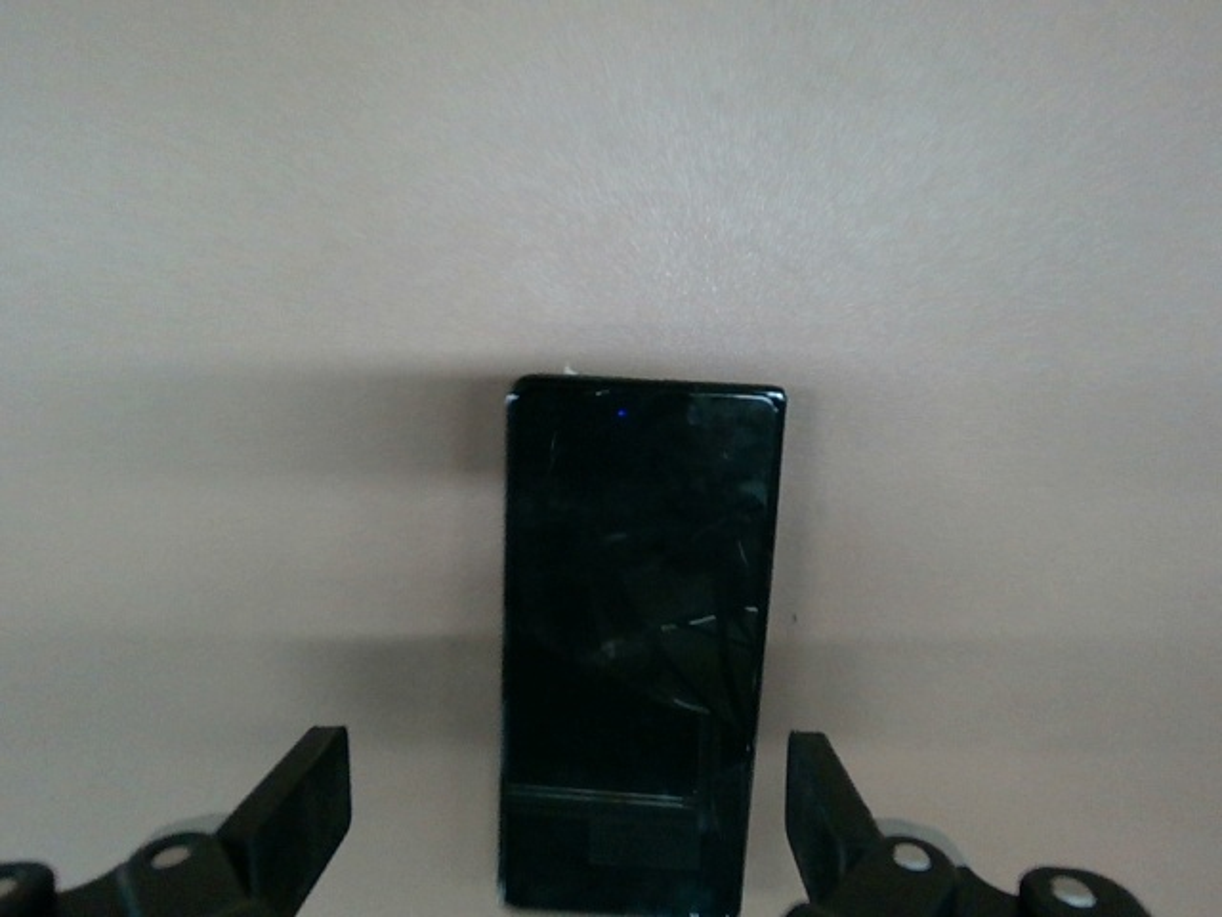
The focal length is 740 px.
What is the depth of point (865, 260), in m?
0.188
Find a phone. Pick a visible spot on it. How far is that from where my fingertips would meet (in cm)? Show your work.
Where the fingertips would meet: at (570, 746), depth ≈ 16.4 cm
Phone: at (642, 488), depth ≈ 18.7 cm
Forward = object depth - fingertip depth = 18.7 - 16.4 = 2.3 cm
Right of the fingertips ≈ 1.7 cm
Down from the fingertips ≈ -5.7 cm
Distance = √(forward² + right² + down²) = √(2.3² + 1.7² + (-5.7)²) = 6.4 cm
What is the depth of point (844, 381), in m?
0.194
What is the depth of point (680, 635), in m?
0.193
